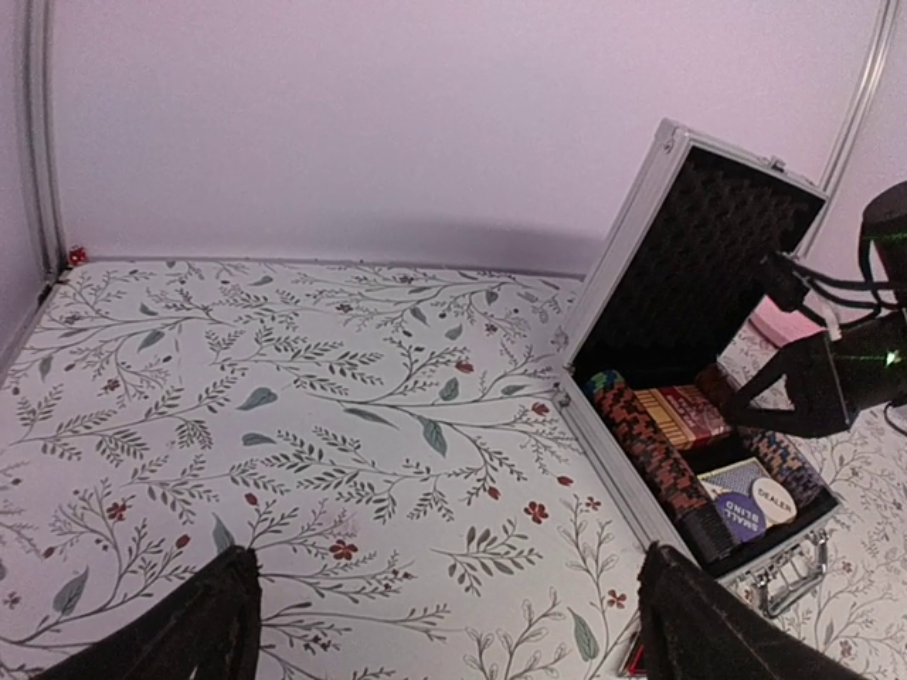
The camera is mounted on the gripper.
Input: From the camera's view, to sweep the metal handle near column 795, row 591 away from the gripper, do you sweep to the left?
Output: no
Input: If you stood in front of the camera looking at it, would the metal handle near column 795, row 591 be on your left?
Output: yes
